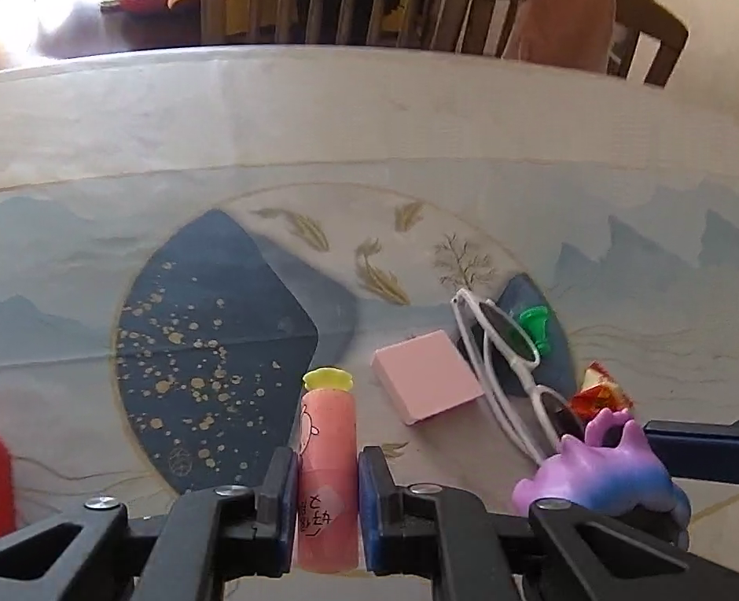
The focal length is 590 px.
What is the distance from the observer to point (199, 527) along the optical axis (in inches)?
3.46

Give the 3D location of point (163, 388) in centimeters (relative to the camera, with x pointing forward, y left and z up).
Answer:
(26.3, 9.6, -4.1)

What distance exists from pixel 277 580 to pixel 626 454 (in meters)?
0.146

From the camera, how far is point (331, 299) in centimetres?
31.8

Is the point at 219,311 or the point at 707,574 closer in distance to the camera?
the point at 707,574

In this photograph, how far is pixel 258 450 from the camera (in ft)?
0.826

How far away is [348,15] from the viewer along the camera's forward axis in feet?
3.136

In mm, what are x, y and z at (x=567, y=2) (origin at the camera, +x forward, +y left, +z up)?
(898, -352, 519)

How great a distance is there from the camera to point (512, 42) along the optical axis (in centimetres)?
96.3

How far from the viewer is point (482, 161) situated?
17.23 inches

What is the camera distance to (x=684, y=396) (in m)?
0.319

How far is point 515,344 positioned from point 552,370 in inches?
1.27

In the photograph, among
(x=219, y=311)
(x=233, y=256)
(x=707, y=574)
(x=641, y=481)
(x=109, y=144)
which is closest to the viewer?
(x=707, y=574)

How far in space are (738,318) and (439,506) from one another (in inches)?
15.16

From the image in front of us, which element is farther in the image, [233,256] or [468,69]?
[468,69]

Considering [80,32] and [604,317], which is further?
[80,32]

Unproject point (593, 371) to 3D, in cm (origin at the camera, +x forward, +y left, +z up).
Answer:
(30.6, -12.3, -3.8)

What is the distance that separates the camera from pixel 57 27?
2.162 m

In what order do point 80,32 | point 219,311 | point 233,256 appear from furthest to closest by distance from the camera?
1. point 80,32
2. point 233,256
3. point 219,311

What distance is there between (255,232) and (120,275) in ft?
0.275

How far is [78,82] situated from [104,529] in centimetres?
45.6

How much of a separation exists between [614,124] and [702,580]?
55.6 cm

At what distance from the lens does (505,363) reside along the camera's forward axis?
12.05 inches
